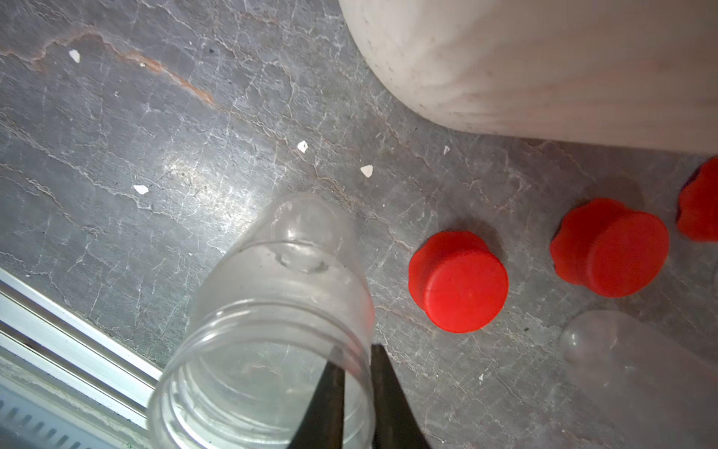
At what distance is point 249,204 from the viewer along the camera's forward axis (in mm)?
185

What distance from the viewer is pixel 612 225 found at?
17.9 centimetres

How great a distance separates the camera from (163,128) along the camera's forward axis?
0.168 meters

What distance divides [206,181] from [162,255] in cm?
6.6

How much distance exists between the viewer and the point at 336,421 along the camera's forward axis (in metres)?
0.064

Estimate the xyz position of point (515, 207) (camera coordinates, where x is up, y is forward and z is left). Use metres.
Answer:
(0.009, 0.201, -0.128)

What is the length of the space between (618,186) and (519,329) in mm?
137

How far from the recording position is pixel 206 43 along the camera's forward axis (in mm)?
157

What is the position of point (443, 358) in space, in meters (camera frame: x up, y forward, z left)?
(-0.121, 0.235, -0.083)

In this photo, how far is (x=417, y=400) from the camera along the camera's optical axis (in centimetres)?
24.6

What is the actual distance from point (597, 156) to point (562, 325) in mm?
144

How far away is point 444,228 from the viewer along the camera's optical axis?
7.94 inches

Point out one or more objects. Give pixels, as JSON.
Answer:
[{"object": "clear lidless jar", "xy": [272, 291]}]

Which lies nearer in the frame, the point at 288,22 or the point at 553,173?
the point at 288,22

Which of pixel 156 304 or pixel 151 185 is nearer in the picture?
pixel 151 185

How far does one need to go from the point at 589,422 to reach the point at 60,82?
1.758 ft

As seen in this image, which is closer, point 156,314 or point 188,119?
point 188,119

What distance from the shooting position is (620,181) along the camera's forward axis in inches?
7.95
